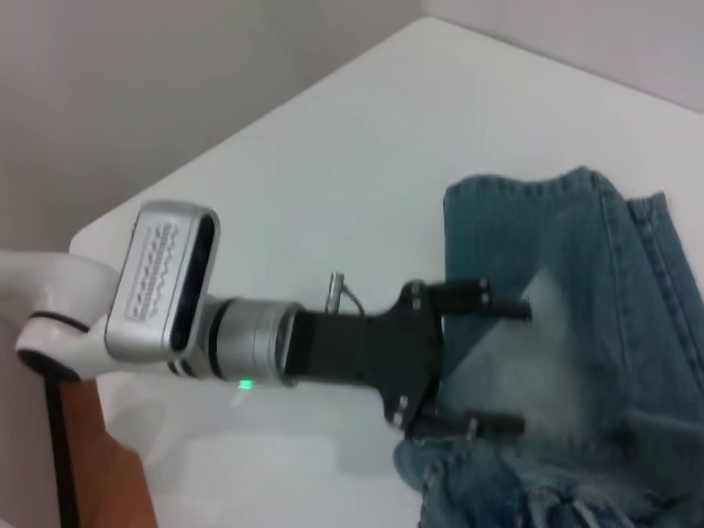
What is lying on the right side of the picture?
It is a blue denim garment, with some of its fabric bunched up.
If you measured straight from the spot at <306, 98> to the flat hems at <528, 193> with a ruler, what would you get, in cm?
The spot at <306, 98> and the flat hems at <528, 193> sit about 46 cm from each other.
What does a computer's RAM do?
It temporarily holds the data and programs that the computer is currently using.
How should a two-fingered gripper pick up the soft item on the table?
It should pinch a fold or edge of the fabric firmly and lift slowly so that it doesn't slip or snag.
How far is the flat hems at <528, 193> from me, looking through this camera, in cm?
The estimated depth of the flat hems at <528, 193> from the camera is 59 cm.
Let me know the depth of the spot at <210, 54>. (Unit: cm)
The range from the camera to the spot at <210, 54> is 117 cm.
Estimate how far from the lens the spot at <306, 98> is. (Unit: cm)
The spot at <306, 98> has a depth from the camera of 95 cm.
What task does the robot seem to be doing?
It seems to be handling a piece of clothing on a table, perhaps to fold it or spread it out.
